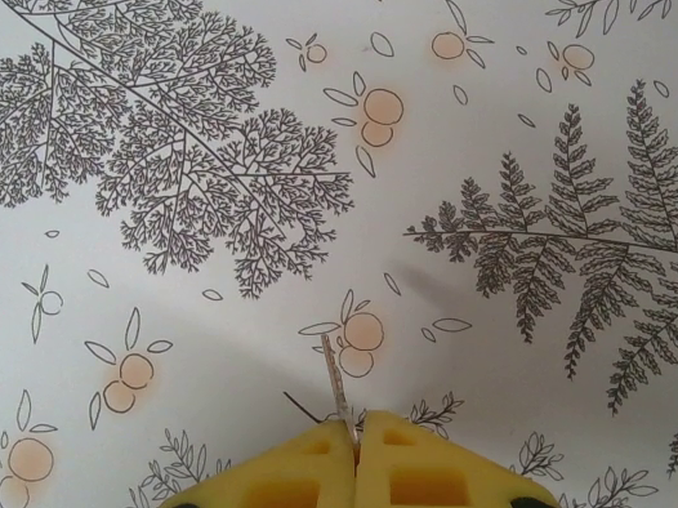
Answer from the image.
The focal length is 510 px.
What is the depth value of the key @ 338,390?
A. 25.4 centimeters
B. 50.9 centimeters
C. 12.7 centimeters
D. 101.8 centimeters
C
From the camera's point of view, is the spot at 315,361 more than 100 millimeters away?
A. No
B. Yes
B
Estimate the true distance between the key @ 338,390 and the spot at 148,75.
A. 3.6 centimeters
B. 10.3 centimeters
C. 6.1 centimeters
B
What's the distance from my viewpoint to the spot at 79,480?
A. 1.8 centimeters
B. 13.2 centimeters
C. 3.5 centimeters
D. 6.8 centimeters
B
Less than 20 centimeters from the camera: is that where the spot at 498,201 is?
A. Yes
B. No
A
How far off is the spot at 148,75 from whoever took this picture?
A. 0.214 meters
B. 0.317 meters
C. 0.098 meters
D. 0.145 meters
D
